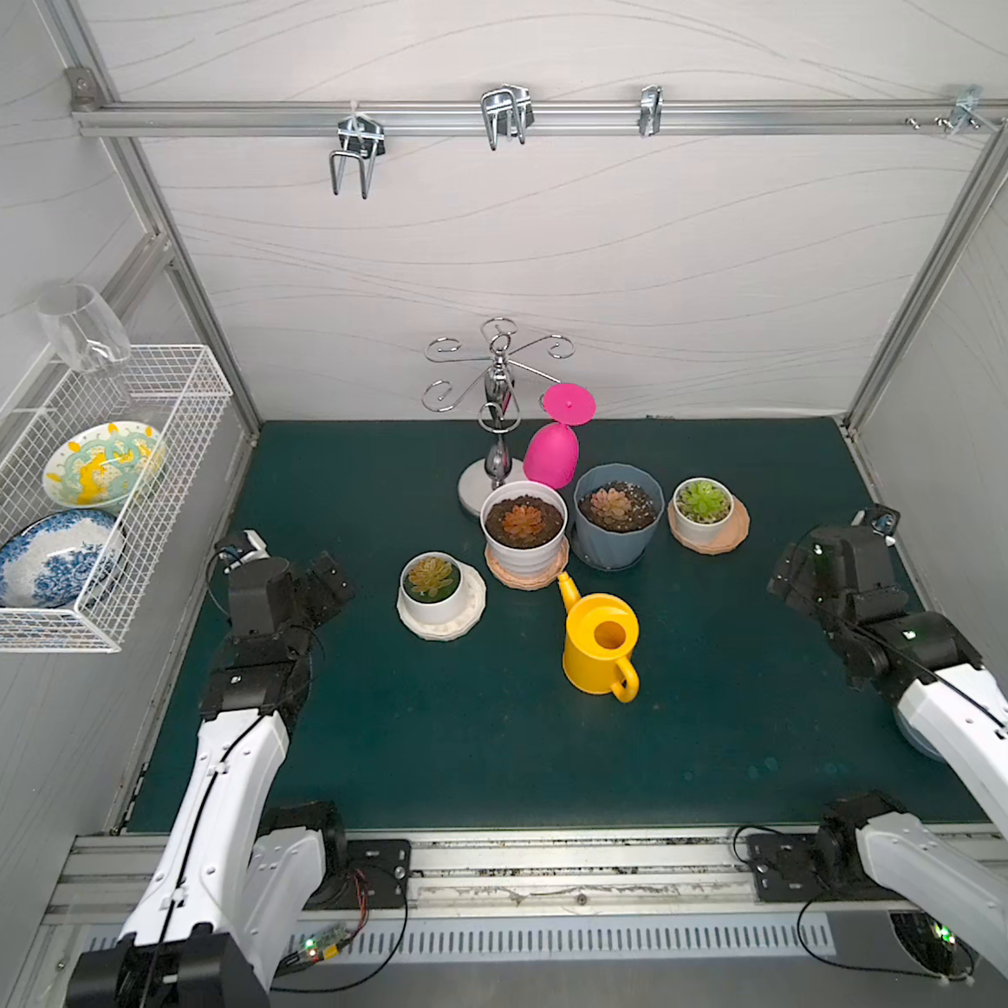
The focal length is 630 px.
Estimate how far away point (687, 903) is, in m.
0.74
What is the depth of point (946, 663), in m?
0.53
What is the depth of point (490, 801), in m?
0.81
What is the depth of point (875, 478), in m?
1.22
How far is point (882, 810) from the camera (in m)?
0.66
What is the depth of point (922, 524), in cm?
109.6
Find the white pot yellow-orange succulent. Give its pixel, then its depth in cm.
(433, 584), 92.1 cm
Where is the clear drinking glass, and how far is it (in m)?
(81, 332), 0.716 m
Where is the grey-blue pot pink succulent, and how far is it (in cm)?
(615, 507), 98.0 cm
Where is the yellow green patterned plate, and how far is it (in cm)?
(107, 464), 72.4 cm
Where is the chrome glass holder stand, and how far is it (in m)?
(500, 412), 0.952 m
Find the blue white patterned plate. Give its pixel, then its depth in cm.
(51, 560), 63.9 cm
